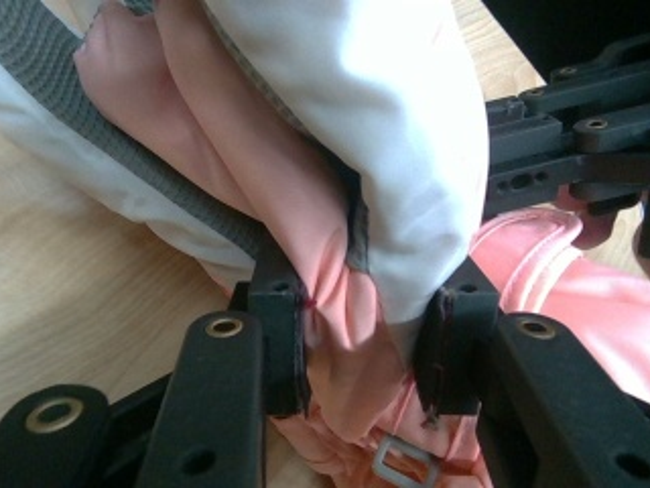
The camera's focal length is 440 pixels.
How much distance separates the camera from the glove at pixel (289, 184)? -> Close to 8 centimetres.
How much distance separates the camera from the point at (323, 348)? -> Close to 9 centimetres.
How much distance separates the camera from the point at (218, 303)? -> Close to 14 centimetres.
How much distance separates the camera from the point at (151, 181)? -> Close to 9 centimetres.
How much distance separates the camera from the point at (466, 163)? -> Close to 8 centimetres.
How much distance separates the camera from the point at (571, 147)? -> Close to 10 centimetres.
